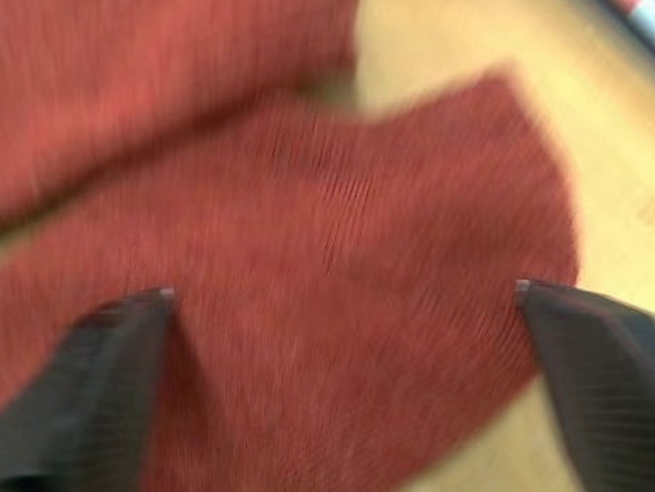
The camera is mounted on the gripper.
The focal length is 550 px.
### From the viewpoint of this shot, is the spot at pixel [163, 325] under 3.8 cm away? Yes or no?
no

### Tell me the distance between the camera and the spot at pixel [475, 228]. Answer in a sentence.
The depth is 11.4 cm.

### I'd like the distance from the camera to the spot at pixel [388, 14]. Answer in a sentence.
That's 14.4 cm.

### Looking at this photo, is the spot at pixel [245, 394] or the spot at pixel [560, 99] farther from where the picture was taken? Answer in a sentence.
It would be the spot at pixel [560, 99].

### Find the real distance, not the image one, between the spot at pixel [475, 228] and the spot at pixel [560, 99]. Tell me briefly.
5.2 cm or so.

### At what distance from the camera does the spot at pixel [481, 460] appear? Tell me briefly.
Around 10.8 cm.

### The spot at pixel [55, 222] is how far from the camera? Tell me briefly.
Depth: 11.1 cm.

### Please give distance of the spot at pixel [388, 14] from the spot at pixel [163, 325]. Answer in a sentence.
They're about 10.0 cm apart.

